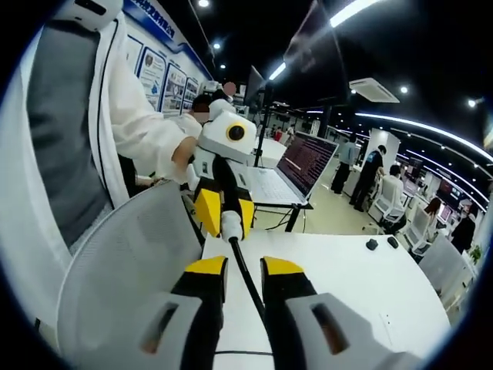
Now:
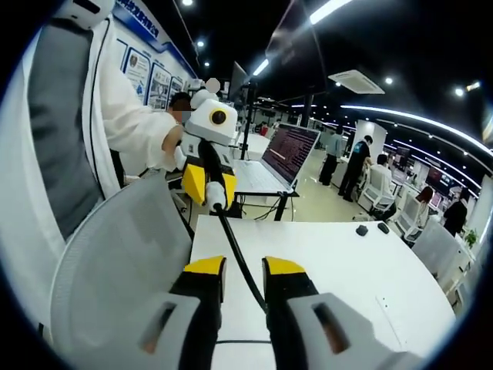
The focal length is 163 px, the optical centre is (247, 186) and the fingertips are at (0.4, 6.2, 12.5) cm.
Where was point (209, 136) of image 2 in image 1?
[224, 152]
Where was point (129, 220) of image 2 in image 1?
[138, 228]
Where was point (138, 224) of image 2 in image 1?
[147, 233]
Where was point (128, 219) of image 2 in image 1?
[136, 228]
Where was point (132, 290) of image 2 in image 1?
[137, 296]
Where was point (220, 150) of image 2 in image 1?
[236, 168]
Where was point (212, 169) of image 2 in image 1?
[228, 190]
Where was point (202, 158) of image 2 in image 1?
[216, 179]
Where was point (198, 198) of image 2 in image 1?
[212, 229]
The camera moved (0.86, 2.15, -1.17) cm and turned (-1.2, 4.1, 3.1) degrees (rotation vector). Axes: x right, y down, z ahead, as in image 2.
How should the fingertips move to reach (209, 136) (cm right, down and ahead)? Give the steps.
Match in image 1: (224, 152)
Lens distortion: too large to triangulate
Depth ≈ 23.5 cm
Right of the camera ≈ -5.8 cm
Down from the camera ≈ -7.7 cm
Offset = (right, down, depth) − fingertips = (-5.8, -7.7, 23.5) − (0.4, 6.2, 12.5) = (-6.2, -13.9, 11.0) cm
Between the fingers? no
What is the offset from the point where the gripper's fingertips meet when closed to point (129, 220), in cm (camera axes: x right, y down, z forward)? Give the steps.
Match in image 1: (138, 228)
Lens distortion: too large to triangulate
Depth ≈ 24.5 cm
Right of the camera ≈ -22.2 cm
Down from the camera ≈ 6.3 cm
Offset = (right, down, depth) − fingertips = (-22.2, 6.3, 24.5) − (0.4, 6.2, 12.5) = (-22.6, 0.1, 12.0) cm
Between the fingers? no
